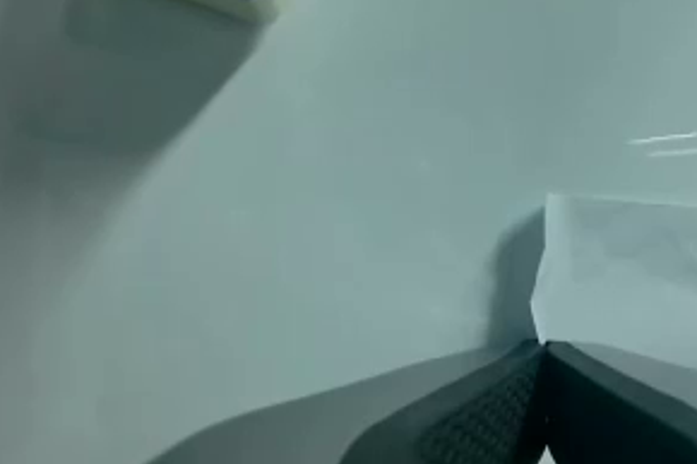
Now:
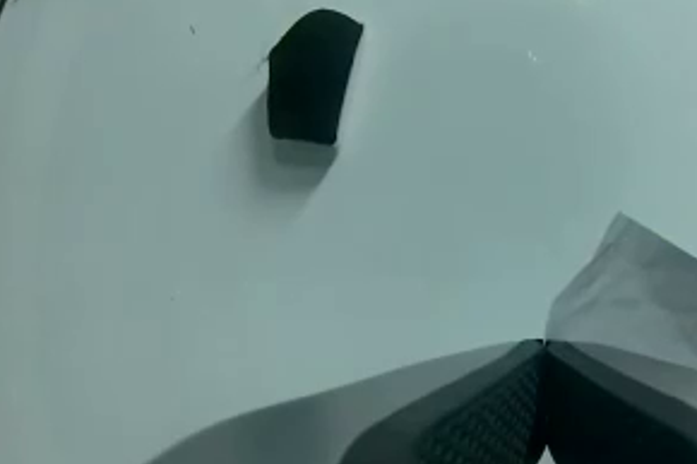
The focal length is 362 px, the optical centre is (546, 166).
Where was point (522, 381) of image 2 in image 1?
on the gripper
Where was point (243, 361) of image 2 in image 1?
out of view
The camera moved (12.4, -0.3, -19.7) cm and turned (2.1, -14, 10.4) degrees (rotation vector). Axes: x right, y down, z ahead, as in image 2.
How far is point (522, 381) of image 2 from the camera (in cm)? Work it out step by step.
Match in image 1: it moves with the camera, so can't triangulate
Estimated depth ≈ 9.2 cm
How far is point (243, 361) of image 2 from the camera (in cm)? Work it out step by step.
Match in image 1: out of view, so can't triangulate
Estimated depth ≈ 23.0 cm
